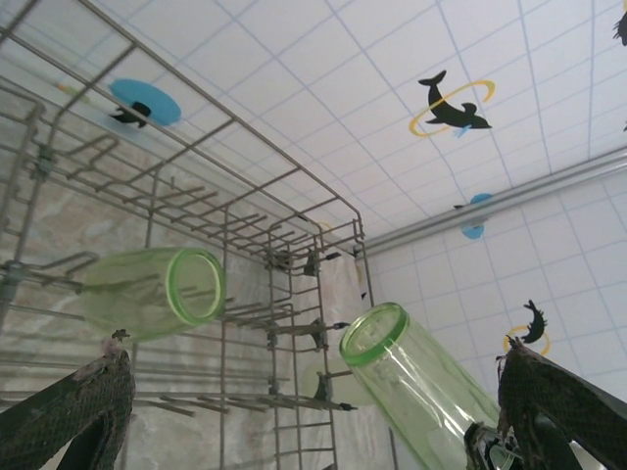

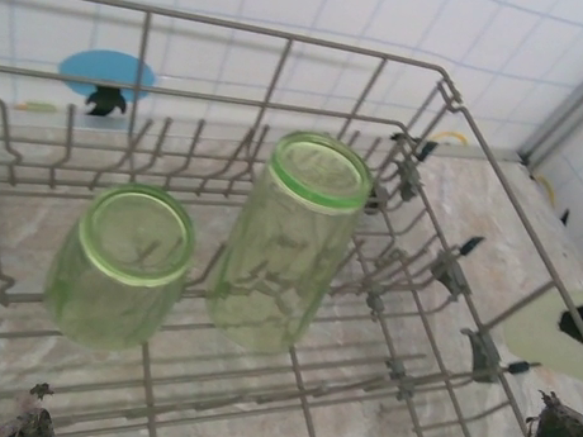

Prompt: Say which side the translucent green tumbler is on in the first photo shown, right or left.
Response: right

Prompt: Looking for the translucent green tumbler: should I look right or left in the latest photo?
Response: left

